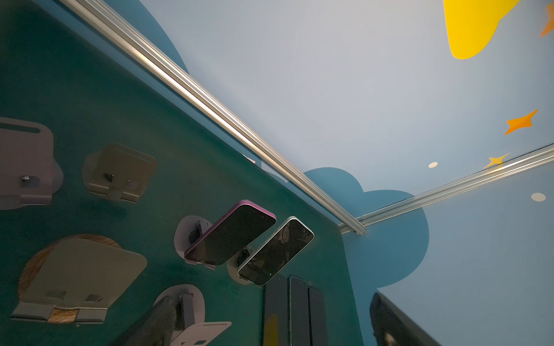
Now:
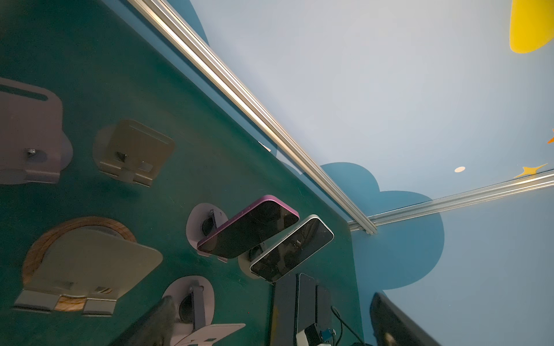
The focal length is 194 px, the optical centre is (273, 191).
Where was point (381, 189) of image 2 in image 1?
[364, 190]
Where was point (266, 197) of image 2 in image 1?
[242, 202]
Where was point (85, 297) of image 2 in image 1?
[77, 308]
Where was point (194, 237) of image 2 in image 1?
[182, 247]
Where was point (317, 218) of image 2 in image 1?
[295, 219]
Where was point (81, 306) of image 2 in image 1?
[74, 317]
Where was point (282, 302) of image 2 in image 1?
[274, 306]
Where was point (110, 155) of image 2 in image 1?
[98, 176]
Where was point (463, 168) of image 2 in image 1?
[435, 163]
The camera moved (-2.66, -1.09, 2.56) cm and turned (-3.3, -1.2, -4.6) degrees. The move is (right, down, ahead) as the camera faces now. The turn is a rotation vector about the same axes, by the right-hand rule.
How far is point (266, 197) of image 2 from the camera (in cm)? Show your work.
Match in image 1: (242, 202)
Lens distortion: small
With the camera's turn undone = (242, 202) rotated by (3.3, 1.2, 4.6) degrees = (246, 188)
Disparity in x = 246 - 266 = -20 px
Pixels from centre = 246 - 273 = -27 px
Depth = (focal length * move right - pixels from centre * move ahead) / disparity = (194 * (-2.66) - (-27) * 2.56) / (-20) = (-516.04 - (-69.12)) / (-20) = -446.92 / (-20) = 22.3 cm
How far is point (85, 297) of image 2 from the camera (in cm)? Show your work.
Match in image 1: (77, 308)
Lens distortion: small, but non-square pixels can throw off triangulation
Estimated depth ~ 17.9 cm
